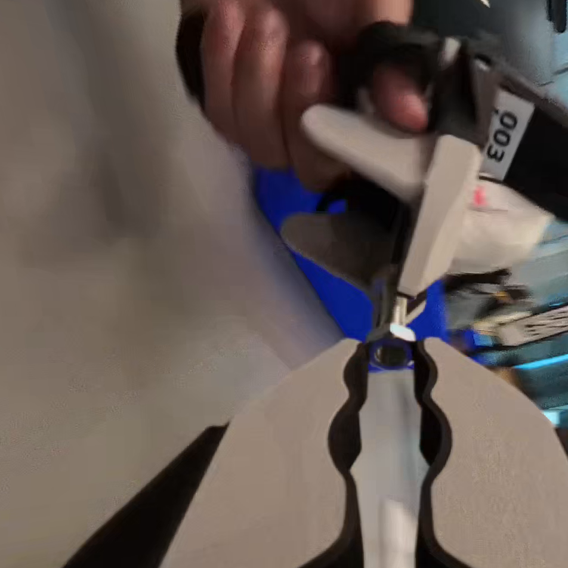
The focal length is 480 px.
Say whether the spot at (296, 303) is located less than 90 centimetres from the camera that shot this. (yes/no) Yes.
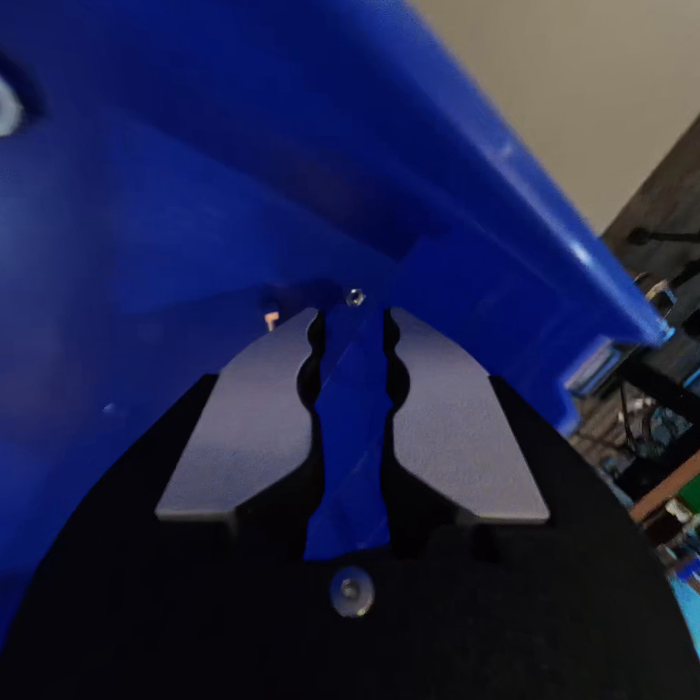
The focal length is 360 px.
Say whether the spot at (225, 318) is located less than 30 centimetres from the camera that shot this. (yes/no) Yes.
